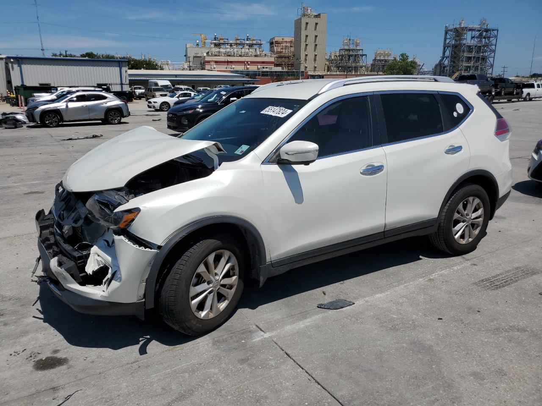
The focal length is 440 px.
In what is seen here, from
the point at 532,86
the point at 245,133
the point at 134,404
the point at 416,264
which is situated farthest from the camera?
the point at 532,86

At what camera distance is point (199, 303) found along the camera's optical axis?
3.27m

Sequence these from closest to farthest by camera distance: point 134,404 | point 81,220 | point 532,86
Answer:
point 134,404, point 81,220, point 532,86

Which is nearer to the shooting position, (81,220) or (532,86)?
(81,220)

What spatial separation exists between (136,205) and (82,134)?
51.5ft

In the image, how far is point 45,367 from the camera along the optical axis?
3043 millimetres

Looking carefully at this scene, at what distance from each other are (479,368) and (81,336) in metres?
2.90

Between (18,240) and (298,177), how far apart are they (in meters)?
3.88

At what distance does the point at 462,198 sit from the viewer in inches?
182

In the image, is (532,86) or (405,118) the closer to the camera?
(405,118)

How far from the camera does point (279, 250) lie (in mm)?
3568

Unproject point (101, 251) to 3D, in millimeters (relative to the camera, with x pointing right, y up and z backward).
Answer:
(-1172, -336, -3068)

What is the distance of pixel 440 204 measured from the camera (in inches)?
177

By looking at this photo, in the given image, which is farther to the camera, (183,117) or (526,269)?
(183,117)

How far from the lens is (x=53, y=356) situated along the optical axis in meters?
3.17

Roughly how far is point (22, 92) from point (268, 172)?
133ft

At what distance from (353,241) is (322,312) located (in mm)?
695

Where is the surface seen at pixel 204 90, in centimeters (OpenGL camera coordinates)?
(-766, 1296, -5088)

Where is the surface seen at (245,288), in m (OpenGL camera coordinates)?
(-0.24, -0.81, -4.18)

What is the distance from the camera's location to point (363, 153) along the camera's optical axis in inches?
155

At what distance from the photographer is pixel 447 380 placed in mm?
2857

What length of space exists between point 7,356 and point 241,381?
172cm

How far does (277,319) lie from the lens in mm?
3641
